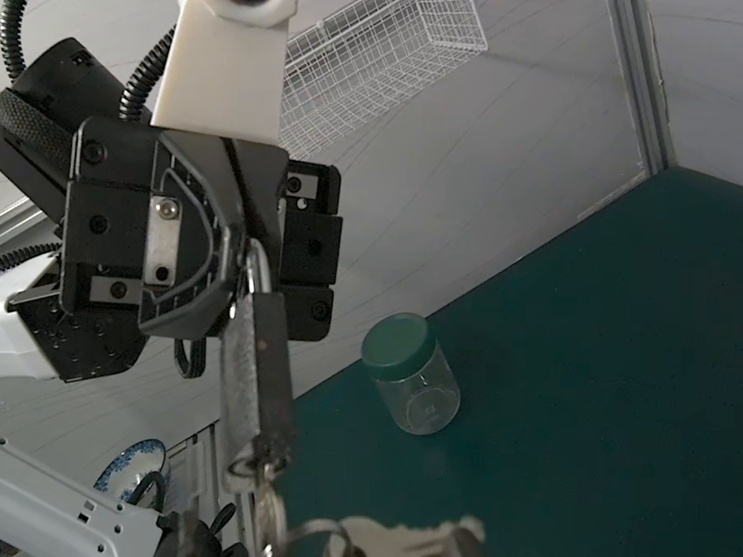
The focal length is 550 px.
Seen by the camera, which item is not farther left, the padlock or the green-lidded jar?
[A] the green-lidded jar
[B] the padlock
[A] the green-lidded jar
If you nudge a selection box from the green-lidded jar to the padlock on this image using arrow keys, do you press right or left?
[A] left
[B] right
[A] left
Flicking between left and right images of a stereo camera here, which would appear to jump more: the green-lidded jar or the padlock?
[A] the padlock
[B] the green-lidded jar
[A] the padlock
Dragging both straight at the camera, does the padlock reach it before the green-lidded jar?
[A] yes
[B] no
[A] yes
